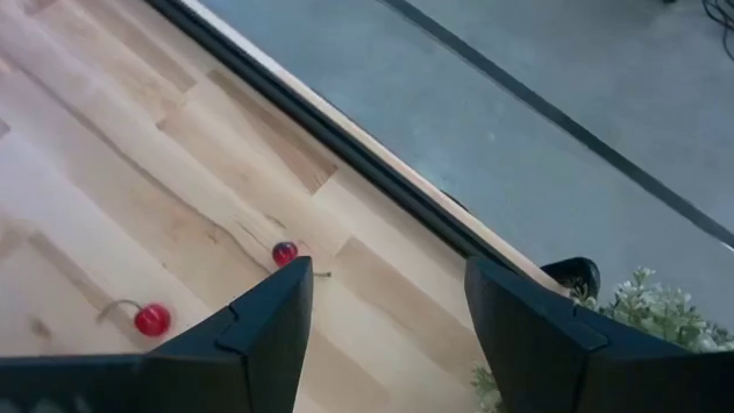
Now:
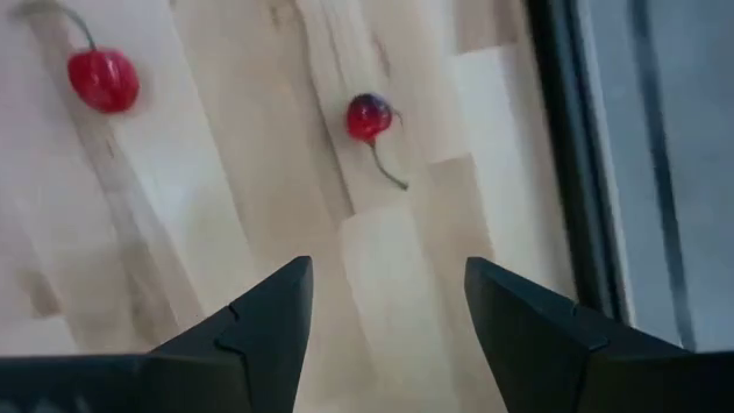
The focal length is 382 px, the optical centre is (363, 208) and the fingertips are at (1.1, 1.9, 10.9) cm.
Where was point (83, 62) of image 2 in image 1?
[140, 317]
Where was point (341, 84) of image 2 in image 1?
[262, 246]
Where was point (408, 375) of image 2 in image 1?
[409, 393]
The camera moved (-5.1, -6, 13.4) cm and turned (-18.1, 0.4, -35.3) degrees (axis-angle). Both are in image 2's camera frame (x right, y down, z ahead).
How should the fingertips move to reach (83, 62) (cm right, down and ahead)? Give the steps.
Same point in image 1: (140, 317)
Lens distortion: small
Corrected for the turn = (140, 317) rotated by (18.1, -0.4, 35.3) degrees = (147, 50)
Shift in x = 147 − 83 = 64 px
Pixels from centre = 147 − 363 = -216 px
Depth = (focal length × move right − pixels from centre × move ahead) ÷ shift = (382 × (-5.1) − (-216) × 13.4) ÷ 64 = (-1948.2 − (-2894.4)) ÷ 64 = 946.2 ÷ 64 = 14.8 cm
Right of the camera ≈ -11.0 cm
Down from the camera ≈ -5.7 cm
Offset = (right, down, depth) − fingertips = (-11.0, -5.7, 14.8) − (1.1, 1.9, 10.9) = (-12.1, -7.6, 3.9) cm
Between the fingers? no
